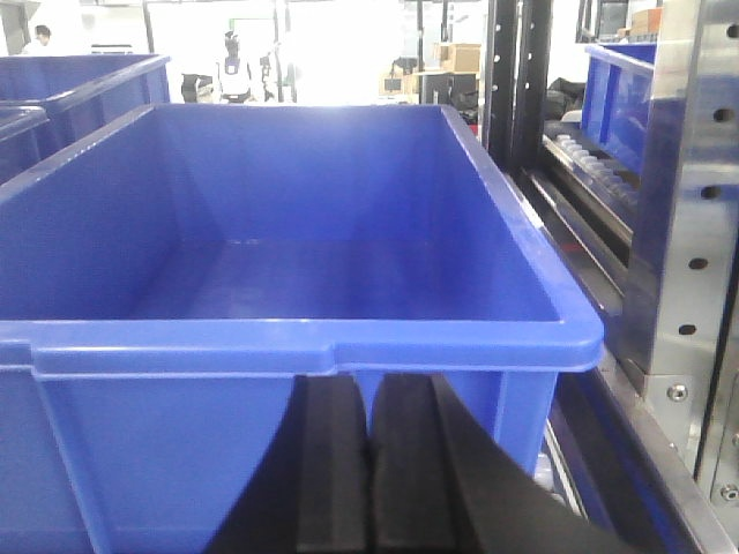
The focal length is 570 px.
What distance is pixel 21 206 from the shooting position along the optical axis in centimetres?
38.8

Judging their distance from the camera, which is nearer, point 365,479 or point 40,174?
point 365,479

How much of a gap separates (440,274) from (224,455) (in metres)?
0.367

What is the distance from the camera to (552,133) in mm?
1124

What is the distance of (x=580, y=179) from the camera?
83.7 centimetres

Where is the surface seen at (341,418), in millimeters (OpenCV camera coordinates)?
(-5, 26, 93)

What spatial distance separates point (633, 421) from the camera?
39.6cm

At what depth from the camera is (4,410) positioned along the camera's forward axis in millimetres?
262

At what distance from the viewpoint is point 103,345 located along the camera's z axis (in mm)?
237

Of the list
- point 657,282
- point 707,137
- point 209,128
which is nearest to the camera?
point 707,137

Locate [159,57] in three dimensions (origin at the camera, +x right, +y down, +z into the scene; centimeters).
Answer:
(-36.5, -35.0, 100.3)

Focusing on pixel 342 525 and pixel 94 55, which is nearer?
pixel 342 525

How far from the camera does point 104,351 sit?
0.236m

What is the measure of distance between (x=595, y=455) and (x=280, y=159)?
0.444 meters

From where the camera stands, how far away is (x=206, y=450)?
0.274m

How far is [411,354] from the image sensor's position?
9.52 inches

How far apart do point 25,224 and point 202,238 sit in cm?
30.6

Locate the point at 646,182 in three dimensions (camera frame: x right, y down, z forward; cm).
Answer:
(19.6, -5.3, 40.8)

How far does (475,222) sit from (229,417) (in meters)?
0.244

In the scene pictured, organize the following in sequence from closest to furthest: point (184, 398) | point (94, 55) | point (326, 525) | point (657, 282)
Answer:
1. point (326, 525)
2. point (184, 398)
3. point (657, 282)
4. point (94, 55)

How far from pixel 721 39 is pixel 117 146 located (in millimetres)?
487

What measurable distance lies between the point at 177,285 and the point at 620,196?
63.7 centimetres
